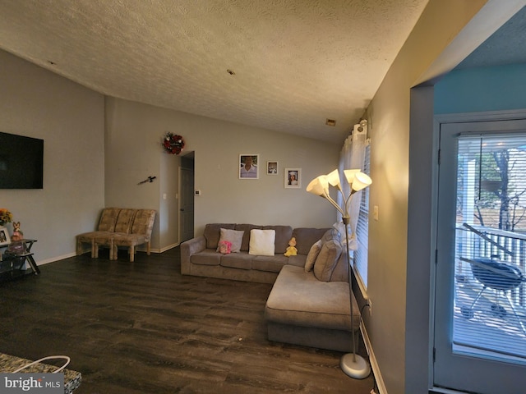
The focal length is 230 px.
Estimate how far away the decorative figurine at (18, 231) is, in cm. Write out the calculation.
Opposite edges: (17, 221), (17, 241)
True size: about 31.7 cm
Size in the image = 241 - 221 = 20 px
Distance = focal length * true size / size in the image = 230 * 31.7 / 20 = 364.6 cm
